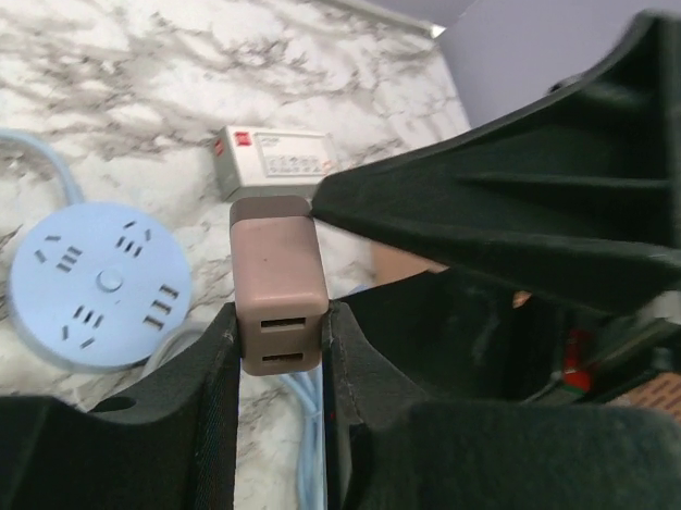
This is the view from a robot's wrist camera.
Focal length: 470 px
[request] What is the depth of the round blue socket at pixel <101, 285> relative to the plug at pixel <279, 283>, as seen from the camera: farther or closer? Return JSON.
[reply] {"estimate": "farther"}
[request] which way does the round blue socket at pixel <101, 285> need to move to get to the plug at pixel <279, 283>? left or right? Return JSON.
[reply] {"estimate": "right"}
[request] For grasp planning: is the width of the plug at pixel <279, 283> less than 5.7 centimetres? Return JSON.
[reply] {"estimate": true}
